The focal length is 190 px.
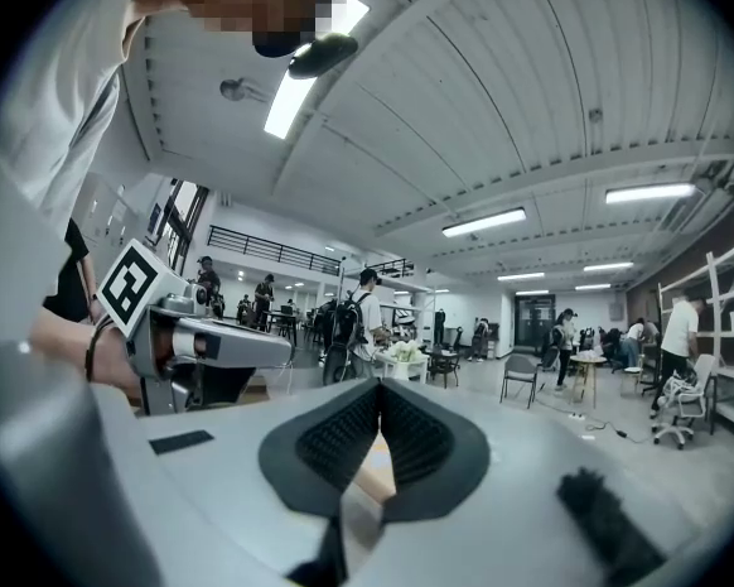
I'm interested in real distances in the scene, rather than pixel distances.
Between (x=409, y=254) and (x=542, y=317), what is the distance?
4671 mm

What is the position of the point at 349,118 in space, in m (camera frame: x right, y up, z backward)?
(-0.194, 1.612, -1.360)

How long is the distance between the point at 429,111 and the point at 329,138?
1.02m

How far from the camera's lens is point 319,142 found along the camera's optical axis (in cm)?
165.7

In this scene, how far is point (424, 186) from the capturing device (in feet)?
7.20

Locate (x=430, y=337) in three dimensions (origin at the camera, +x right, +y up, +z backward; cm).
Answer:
(132.5, -94.0, -379.0)

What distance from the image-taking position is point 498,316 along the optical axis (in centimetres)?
481.3

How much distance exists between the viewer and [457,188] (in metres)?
2.12

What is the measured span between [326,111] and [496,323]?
6050mm

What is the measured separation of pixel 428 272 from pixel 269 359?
5094 mm

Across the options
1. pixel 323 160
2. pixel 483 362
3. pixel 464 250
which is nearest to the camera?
pixel 323 160

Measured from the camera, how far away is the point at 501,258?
3922mm

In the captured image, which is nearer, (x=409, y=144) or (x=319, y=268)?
(x=409, y=144)

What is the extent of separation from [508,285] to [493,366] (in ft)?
8.03

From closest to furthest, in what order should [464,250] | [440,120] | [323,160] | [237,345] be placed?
[237,345] → [440,120] → [323,160] → [464,250]

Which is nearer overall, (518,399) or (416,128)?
(416,128)

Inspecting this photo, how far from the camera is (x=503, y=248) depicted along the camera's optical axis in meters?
3.28

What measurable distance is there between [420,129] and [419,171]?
1.888 ft

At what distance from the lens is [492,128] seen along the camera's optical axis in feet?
3.82

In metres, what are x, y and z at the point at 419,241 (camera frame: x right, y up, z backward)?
(1.109, 1.104, -3.836)

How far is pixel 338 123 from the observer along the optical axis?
4.675ft

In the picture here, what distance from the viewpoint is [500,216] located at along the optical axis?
1924 millimetres

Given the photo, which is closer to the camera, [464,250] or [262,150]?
[262,150]
